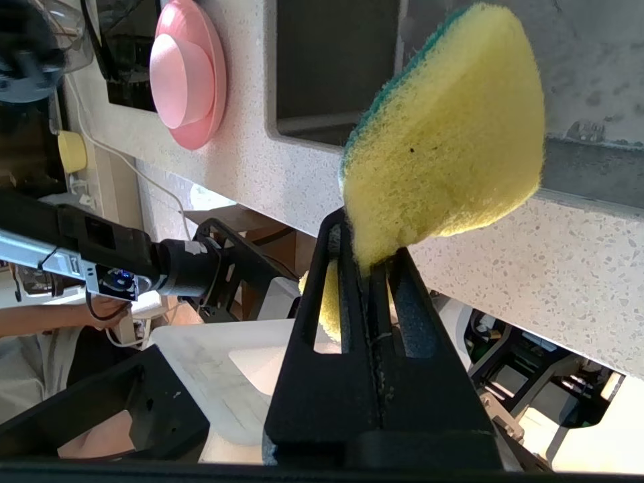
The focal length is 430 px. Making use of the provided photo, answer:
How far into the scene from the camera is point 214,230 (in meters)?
0.70

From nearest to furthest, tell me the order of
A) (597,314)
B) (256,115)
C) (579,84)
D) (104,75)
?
(597,314) → (579,84) → (256,115) → (104,75)

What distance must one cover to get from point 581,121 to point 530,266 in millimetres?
234

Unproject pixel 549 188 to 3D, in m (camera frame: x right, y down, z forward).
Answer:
(0.156, -0.036, 0.298)

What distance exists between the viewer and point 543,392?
106.1 cm

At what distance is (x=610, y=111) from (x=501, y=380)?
691 millimetres

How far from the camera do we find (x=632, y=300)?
265mm

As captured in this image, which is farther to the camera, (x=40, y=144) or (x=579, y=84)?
(x=40, y=144)

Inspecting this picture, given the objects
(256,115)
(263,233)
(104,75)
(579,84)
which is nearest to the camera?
(579,84)

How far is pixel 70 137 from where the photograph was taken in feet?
3.80

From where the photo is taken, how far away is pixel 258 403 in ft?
1.02

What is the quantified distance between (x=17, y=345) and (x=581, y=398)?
1.57m

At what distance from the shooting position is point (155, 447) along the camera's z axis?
266 millimetres

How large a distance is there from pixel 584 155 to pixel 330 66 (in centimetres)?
31.6

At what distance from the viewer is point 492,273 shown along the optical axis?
0.33m

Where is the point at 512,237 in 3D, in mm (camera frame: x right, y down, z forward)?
(138, -3, 314)

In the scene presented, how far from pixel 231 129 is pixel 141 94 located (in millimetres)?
327

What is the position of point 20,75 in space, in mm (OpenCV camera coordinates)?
(-234, -129, 329)

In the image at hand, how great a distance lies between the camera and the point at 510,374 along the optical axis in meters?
0.95

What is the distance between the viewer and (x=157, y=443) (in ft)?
0.90

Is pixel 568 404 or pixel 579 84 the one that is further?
pixel 568 404

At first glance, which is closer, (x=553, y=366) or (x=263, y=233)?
(x=553, y=366)

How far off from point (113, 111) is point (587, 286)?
96.1 cm
